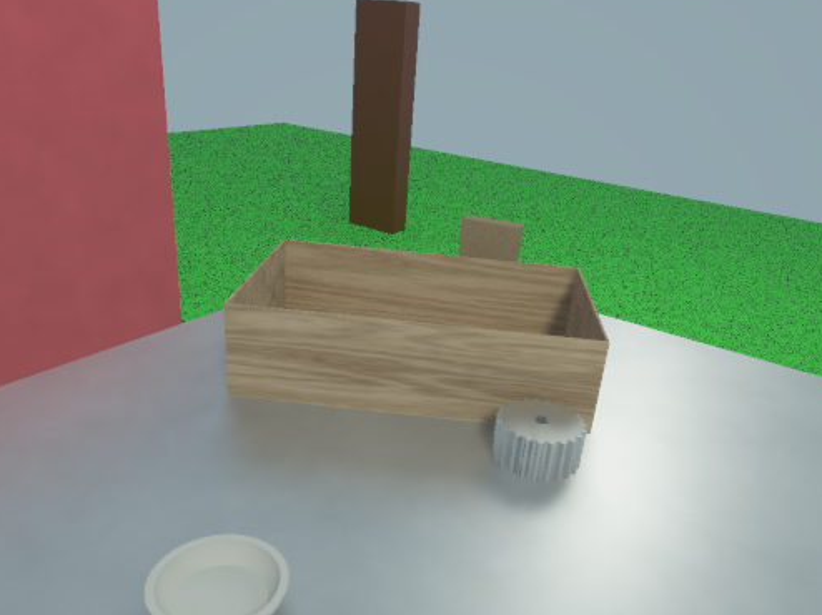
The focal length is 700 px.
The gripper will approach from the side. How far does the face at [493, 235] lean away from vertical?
approximately 0°

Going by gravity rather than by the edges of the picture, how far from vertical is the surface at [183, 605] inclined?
approximately 90°

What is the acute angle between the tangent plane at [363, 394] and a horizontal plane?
approximately 90°

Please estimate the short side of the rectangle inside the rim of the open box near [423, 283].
approximately 131 mm

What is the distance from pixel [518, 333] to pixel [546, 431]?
approximately 58 mm

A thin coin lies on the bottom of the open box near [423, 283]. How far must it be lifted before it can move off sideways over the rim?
approximately 58 mm

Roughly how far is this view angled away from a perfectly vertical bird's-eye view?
approximately 68°

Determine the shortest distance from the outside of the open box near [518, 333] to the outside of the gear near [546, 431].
approximately 6 mm

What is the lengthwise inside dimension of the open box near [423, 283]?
approximately 215 mm

